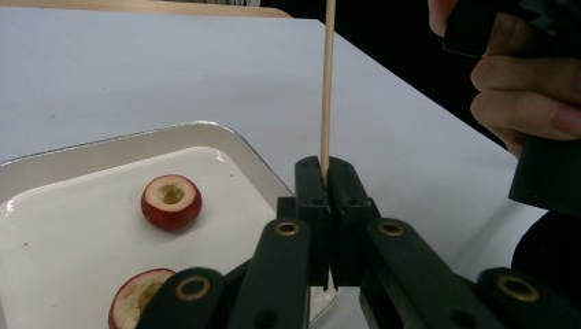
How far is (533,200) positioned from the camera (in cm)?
10.8

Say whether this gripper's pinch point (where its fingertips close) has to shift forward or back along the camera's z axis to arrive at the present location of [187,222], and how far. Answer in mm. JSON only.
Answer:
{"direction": "forward", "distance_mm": 50}

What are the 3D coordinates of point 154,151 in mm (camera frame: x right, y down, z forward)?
(-91, -9, 199)

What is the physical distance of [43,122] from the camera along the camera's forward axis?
197 millimetres

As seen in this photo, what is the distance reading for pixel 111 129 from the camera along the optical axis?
0.690 feet

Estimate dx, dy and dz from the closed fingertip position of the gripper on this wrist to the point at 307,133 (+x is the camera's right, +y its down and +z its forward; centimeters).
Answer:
(0.6, -3.6, 16.3)

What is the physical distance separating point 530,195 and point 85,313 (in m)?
0.186

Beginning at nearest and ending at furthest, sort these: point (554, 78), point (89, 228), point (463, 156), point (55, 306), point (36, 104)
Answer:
point (554, 78), point (55, 306), point (89, 228), point (36, 104), point (463, 156)

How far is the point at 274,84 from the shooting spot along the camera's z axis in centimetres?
32.5

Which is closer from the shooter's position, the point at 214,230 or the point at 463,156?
the point at 214,230

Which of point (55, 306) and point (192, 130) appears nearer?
point (55, 306)

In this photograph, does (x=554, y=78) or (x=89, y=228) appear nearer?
(x=554, y=78)

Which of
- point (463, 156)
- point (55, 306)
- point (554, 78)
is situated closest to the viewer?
point (554, 78)

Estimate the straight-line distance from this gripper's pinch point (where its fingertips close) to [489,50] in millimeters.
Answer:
93

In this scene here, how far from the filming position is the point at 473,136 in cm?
37.7

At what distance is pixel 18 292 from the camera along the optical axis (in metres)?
0.127

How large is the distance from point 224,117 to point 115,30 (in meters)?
0.166

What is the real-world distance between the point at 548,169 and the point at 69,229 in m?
0.212

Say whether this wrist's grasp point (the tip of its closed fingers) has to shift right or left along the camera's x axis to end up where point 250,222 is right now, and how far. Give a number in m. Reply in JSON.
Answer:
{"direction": "left", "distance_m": 0.035}

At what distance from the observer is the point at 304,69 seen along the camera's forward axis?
375 millimetres

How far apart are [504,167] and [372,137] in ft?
0.555

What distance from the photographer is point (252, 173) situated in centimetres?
20.8

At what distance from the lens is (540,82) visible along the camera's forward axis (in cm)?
10.2

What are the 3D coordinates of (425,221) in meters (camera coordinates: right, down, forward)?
(0.108, 0.045, 0.237)

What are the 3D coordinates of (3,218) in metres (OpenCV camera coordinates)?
(-0.142, 0.027, 0.146)

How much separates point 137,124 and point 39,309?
13.3 centimetres

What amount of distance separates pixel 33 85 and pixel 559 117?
0.307 m
